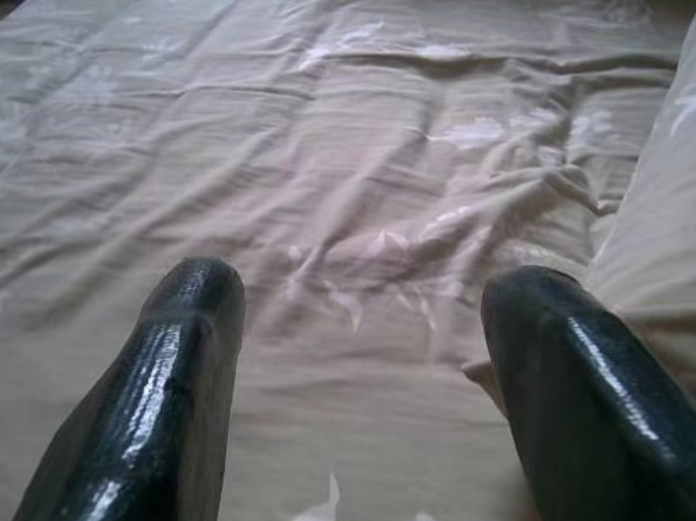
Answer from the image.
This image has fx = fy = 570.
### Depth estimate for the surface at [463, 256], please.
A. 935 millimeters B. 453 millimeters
B

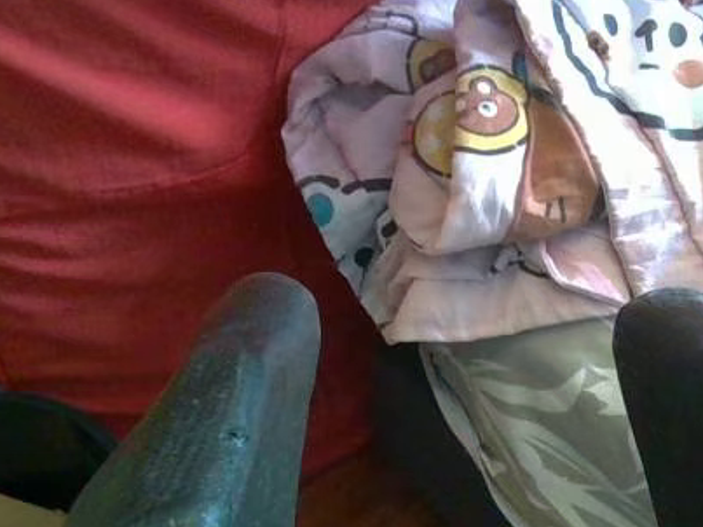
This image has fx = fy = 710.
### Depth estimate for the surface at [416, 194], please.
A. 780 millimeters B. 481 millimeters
B

